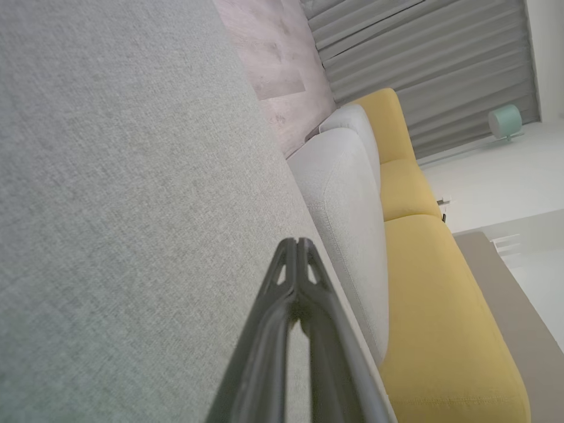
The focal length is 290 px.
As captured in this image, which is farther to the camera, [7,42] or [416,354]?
[416,354]

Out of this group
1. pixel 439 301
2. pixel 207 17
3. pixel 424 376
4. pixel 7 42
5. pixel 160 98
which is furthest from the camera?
pixel 439 301

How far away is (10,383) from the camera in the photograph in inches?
3.48

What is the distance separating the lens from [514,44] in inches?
109.37

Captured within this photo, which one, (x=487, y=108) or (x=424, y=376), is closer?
(x=424, y=376)

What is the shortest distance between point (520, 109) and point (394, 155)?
167.5 centimetres

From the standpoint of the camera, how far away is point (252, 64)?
1383mm

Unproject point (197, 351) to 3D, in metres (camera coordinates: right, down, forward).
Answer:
(-0.045, 0.075, 0.152)

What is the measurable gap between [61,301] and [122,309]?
24 millimetres

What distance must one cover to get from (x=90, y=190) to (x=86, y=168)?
0.42 inches

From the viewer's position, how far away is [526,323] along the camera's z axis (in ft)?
3.52

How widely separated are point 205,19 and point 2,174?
0.866ft

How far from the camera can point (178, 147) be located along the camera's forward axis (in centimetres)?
18.6

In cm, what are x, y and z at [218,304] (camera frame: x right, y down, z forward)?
(-3.9, 5.7, 17.5)

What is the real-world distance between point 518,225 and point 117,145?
216.4 cm

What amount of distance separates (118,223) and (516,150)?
10.997ft

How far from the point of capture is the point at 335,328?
0.07 meters

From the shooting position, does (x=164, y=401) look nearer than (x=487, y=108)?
Yes

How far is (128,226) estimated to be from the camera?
14.0 centimetres

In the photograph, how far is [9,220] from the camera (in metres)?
0.10

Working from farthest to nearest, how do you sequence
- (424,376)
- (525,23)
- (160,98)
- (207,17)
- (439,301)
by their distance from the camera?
1. (525,23)
2. (439,301)
3. (424,376)
4. (207,17)
5. (160,98)

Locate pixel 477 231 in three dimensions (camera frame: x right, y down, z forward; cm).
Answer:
(123.8, 12.7, 174.5)

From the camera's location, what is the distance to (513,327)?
1.08 meters
